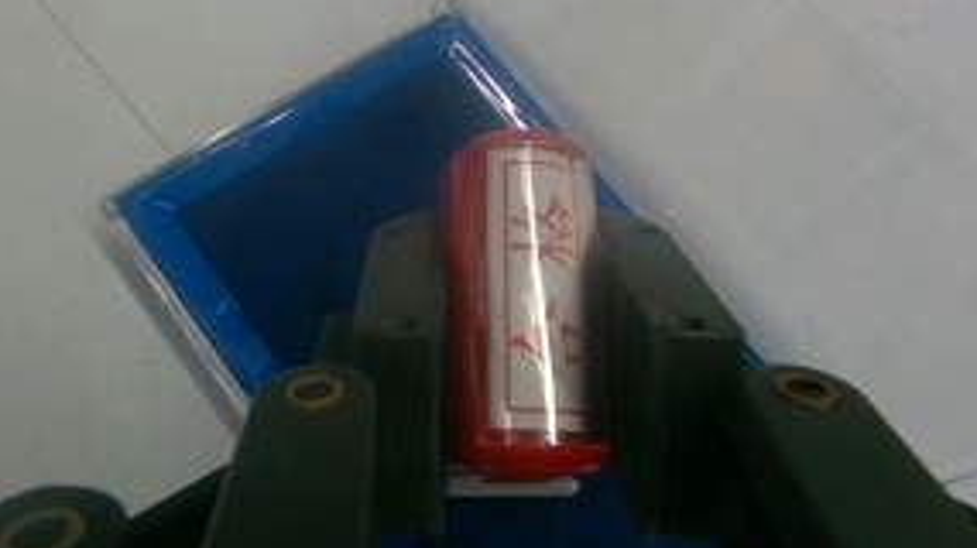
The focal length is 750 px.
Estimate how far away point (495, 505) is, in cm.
13.0
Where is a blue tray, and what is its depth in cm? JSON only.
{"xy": [245, 224], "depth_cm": 14.1}
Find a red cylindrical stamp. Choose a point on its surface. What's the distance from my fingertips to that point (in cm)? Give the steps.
Where the fingertips would meet: at (506, 275), depth ≈ 11.2 cm
Red cylindrical stamp: at (515, 200), depth ≈ 9.3 cm
Ahead = object depth − fingertip depth = 9.3 − 11.2 = -1.9 cm
Right of the fingertips ≈ 0.0 cm
Down from the fingertips ≈ -1.0 cm
Total distance = √(ahead² + right² + down²) = √((-1.9)² + 0.0² + (-1.0)²) = 2.1 cm
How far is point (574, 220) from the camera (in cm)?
9.4
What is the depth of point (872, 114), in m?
0.20
